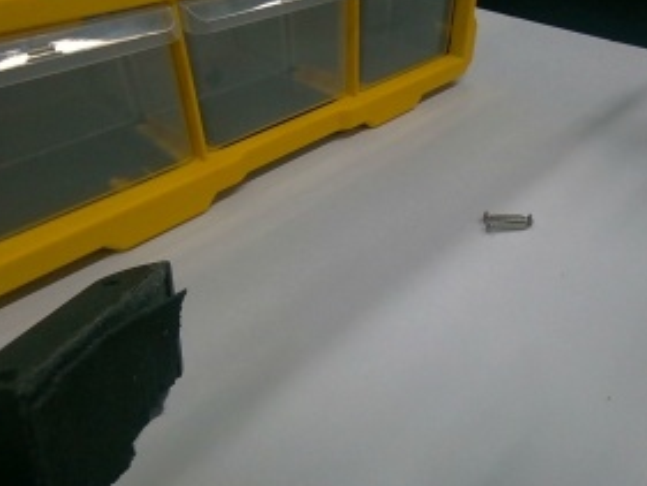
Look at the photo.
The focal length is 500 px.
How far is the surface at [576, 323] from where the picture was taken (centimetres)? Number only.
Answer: 21.6
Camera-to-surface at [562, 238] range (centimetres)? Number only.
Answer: 26.1
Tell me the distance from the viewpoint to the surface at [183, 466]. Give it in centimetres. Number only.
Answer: 17.7
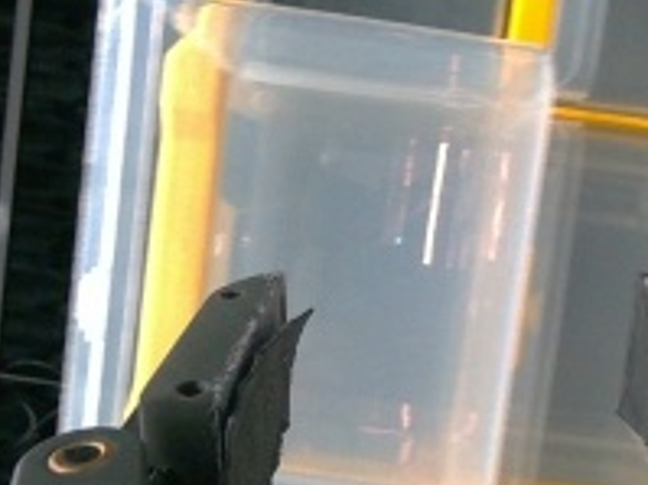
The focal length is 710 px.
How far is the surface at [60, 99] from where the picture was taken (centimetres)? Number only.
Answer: 216.3
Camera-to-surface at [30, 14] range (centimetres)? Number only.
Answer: 215.3
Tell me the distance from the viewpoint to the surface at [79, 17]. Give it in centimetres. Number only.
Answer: 214.9
